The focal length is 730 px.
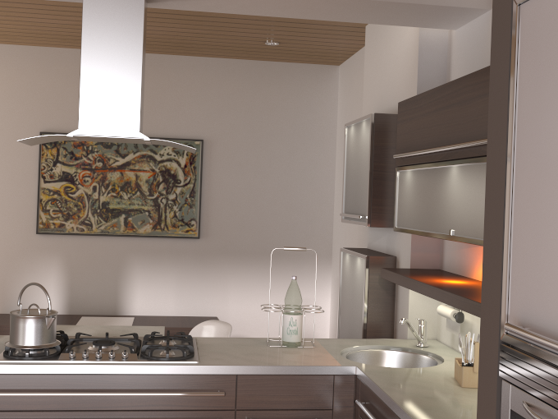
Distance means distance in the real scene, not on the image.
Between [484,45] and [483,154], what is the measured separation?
97 centimetres

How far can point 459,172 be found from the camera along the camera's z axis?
8.66 feet

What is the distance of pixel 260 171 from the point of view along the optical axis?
235 inches

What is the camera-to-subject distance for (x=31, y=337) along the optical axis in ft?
9.47

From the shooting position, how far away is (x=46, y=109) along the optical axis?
5706 mm

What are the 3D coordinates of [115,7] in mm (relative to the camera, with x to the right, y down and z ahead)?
(-673, -828, 2979)

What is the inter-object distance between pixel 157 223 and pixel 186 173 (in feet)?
1.53

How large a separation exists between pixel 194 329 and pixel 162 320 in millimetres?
1313

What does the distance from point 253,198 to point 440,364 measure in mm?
3089

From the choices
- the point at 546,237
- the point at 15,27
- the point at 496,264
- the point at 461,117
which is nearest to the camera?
the point at 546,237

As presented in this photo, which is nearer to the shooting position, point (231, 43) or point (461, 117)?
point (461, 117)

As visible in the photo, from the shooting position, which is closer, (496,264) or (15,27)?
(496,264)

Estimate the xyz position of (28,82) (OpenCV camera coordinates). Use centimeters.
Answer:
(-196, -99, 568)

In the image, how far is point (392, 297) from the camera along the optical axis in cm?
385

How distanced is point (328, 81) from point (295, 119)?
425mm

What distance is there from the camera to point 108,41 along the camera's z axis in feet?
9.77

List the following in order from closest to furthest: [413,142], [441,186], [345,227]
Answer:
1. [441,186]
2. [413,142]
3. [345,227]

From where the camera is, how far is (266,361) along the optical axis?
302cm

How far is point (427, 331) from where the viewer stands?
144 inches

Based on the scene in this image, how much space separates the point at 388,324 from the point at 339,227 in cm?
205

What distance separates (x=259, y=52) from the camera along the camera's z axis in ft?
18.5

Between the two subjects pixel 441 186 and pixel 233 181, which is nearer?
pixel 441 186

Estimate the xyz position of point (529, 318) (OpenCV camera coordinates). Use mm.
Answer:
(519, 225, 1511)
